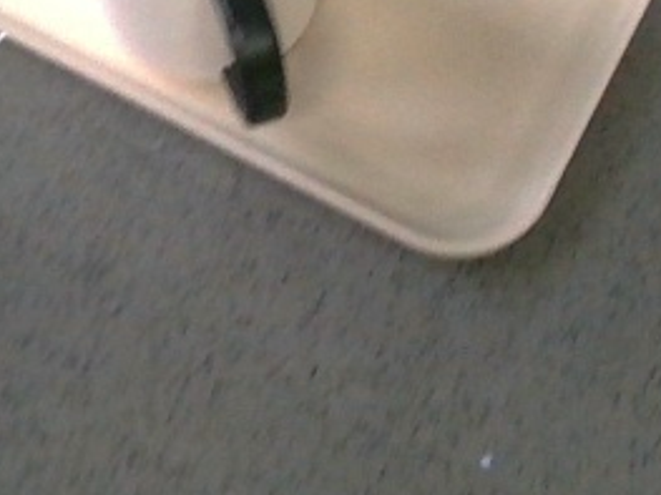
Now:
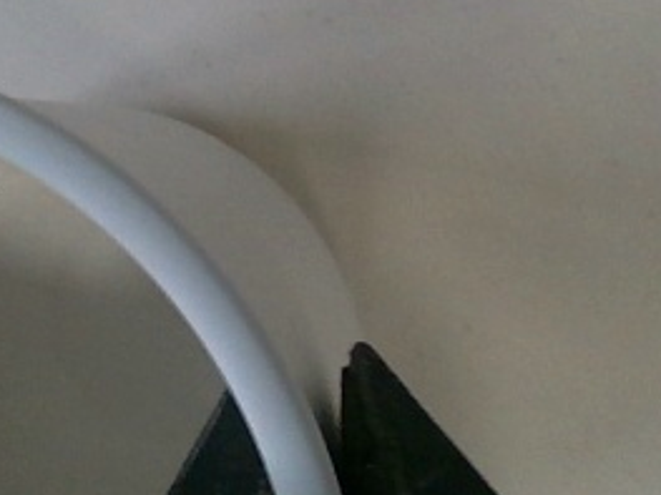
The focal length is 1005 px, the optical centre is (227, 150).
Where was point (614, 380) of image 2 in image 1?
[404, 195]
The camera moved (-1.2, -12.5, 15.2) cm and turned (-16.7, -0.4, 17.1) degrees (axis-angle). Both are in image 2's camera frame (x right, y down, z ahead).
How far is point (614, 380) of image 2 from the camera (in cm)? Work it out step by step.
Match in image 1: (404, 195)
Lens distortion: small
Without the rotation = (404, 195) rotated by (16.7, 0.4, -17.1) degrees = (379, -157)
Shift in y = -157 - 380 = -537 px
Pixels from centre = -157 - 150 = -307 px
Depth = (focal length * move down - pixels from centre * move ahead) / shift = (1005 * (-12.5) - (-307) * 15.2) / (-537) = (-12562.5 - (-4666.4)) / (-537) = -7896.1 / (-537) = 14.7 cm
